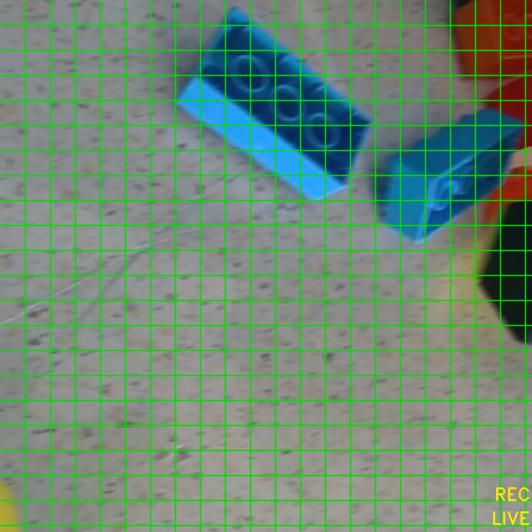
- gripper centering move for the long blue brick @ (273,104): left: 0.1in, up: 2.2in
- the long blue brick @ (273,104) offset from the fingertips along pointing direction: 4.9in
